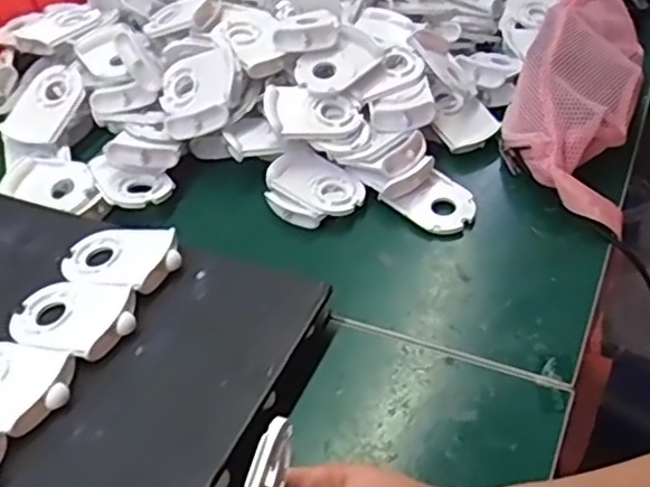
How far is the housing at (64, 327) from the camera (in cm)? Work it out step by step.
Edge pixels: (11, 316), (135, 326)
Real size ≈ 8.8 cm
Apparent size = √((135 - 11)² + (326 - 316)²) = 124 px
Focal length ≈ 700 px
Distance = focal length × real size / apparent size = 700 × 8.8 / 124 = 49.7 cm
